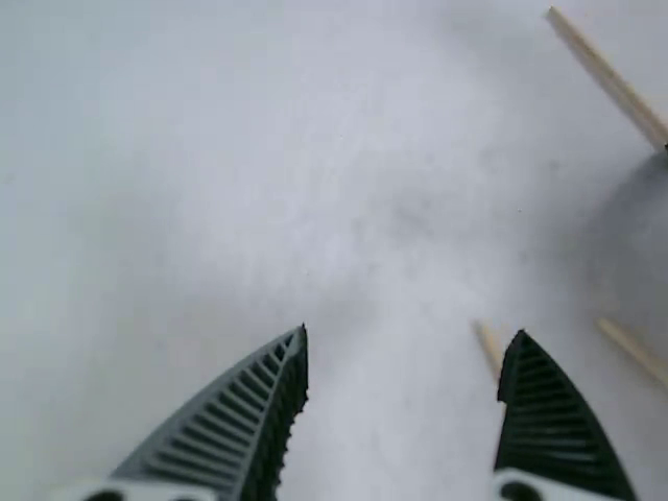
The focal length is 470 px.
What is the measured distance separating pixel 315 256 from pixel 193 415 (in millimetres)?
121

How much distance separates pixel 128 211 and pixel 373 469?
159mm

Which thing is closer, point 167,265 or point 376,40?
point 167,265

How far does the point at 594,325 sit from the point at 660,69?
138 mm

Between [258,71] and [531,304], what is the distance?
7.10 inches

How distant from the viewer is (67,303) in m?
0.211

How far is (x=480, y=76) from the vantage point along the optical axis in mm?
238

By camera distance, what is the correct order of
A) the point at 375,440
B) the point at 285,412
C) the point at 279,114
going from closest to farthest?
the point at 285,412
the point at 375,440
the point at 279,114

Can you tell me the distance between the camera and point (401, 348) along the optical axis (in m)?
0.189

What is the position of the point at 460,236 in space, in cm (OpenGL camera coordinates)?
(5.5, 0.7, -20.5)

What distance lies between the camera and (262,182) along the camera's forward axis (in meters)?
0.226

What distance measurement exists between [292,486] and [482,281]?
0.357ft

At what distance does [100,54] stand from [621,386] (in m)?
0.306

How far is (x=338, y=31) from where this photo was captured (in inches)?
10.23

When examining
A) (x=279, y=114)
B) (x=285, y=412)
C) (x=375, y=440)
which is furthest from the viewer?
(x=279, y=114)

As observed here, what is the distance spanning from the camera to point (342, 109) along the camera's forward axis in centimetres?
23.9

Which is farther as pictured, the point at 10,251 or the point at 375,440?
the point at 10,251

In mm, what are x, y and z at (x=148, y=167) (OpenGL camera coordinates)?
(-93, 42, -236)

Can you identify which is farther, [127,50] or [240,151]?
[127,50]

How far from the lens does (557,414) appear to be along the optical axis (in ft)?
0.305

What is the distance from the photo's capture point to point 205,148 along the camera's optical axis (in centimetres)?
23.8

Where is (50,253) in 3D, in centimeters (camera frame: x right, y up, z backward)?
(-13.3, -0.1, -22.2)

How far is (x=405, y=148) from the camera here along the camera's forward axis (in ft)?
0.741
